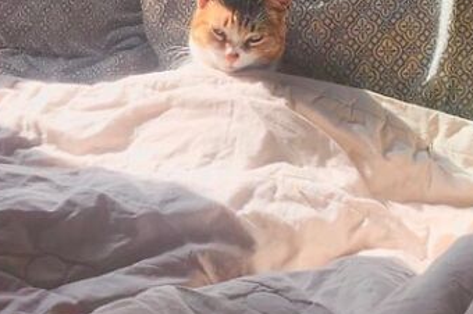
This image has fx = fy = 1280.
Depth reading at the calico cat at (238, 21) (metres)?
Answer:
~1.24 m
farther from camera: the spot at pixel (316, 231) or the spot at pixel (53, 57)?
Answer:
the spot at pixel (53, 57)
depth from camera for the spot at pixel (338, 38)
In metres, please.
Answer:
~1.26 m
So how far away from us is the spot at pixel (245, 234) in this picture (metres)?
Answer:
~1.00 m
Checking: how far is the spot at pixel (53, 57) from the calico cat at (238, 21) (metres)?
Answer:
~0.27 m
